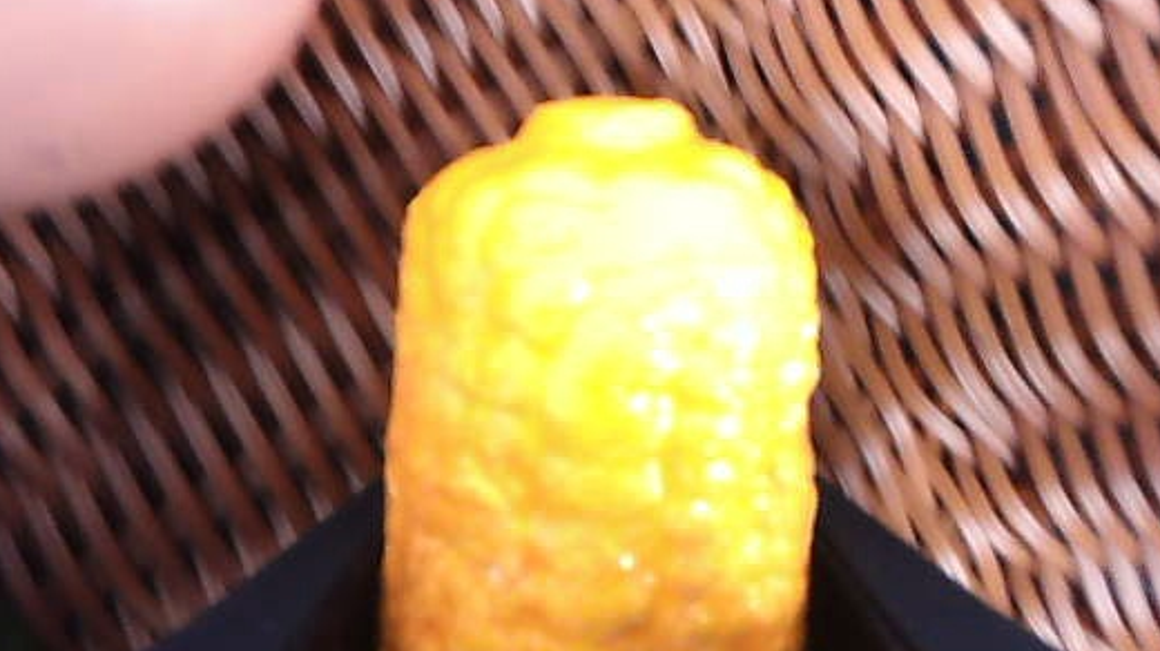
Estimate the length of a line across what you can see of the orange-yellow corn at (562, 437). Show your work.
Real size ≈ 3.7 cm
Endpoints: (387, 433), (810, 445)
Size in the image = √((810 - 387)² + (445 - 433)²) = 423 px
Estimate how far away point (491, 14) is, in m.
0.142
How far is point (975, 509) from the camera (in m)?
0.137
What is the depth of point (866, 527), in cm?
10.1
